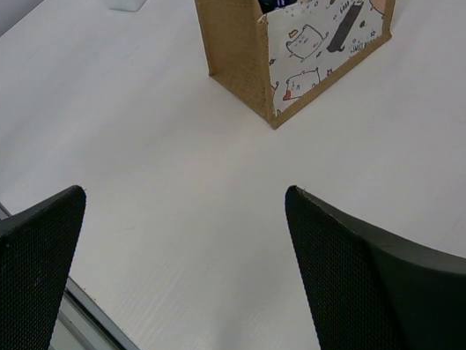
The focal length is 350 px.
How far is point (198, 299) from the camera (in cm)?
35.4
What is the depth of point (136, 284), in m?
0.38
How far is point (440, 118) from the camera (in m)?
0.39
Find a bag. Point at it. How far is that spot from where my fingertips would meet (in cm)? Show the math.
Where the fingertips would meet: at (185, 192), depth ≈ 14.9 cm
Bag: at (277, 58), depth ≈ 36.5 cm
Forward = object depth − fingertip depth = 36.5 − 14.9 = 21.6 cm
Right of the fingertips ≈ 9.5 cm
Down from the fingertips ≈ -11.7 cm
Total distance = √(forward² + right² + down²) = √(21.6² + 9.5² + (-11.7)²) = 26.3 cm
